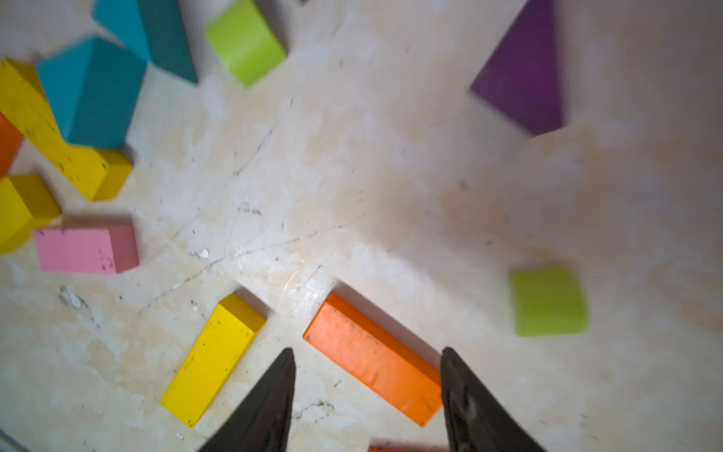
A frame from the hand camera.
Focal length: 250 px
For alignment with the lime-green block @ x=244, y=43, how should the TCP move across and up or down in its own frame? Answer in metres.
left 0.06 m; up 0.11 m

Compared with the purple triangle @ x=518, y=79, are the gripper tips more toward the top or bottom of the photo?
bottom

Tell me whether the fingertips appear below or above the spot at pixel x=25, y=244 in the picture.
below

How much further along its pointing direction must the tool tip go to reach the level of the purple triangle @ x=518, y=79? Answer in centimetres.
about 6 cm

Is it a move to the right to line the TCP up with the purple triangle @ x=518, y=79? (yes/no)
yes

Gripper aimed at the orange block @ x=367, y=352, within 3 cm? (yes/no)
no

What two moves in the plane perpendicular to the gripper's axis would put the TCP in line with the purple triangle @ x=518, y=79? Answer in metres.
right 0.07 m; up 0.09 m

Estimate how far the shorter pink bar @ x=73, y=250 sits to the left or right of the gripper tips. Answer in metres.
left 0.19 m

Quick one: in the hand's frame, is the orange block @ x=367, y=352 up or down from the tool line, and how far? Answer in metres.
down 0.04 m

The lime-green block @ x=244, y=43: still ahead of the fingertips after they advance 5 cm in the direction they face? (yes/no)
yes

